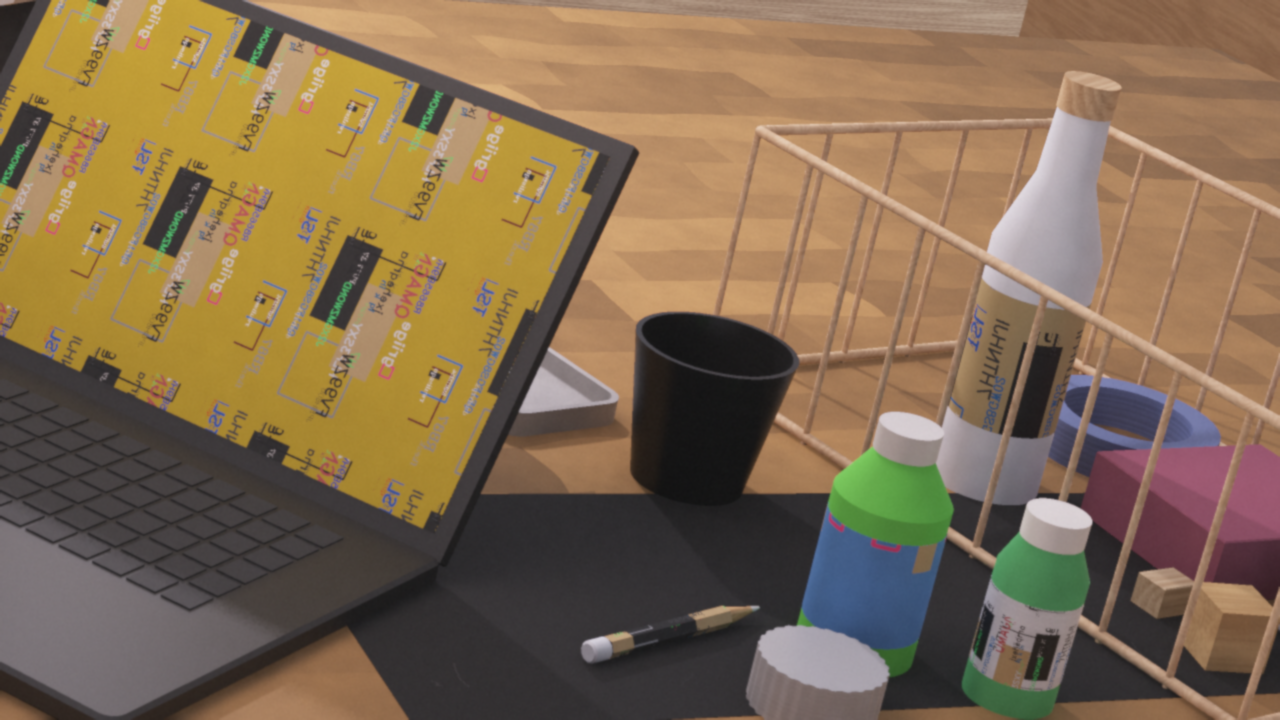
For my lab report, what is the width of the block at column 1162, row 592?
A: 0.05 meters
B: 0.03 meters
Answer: B
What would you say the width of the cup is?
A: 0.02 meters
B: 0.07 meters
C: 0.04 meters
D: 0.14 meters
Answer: B
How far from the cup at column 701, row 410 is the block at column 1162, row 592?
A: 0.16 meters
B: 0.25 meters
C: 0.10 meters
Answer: B
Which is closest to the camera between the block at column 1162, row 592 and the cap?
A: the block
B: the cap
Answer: B
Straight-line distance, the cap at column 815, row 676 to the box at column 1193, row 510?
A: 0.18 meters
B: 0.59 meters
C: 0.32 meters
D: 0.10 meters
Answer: C
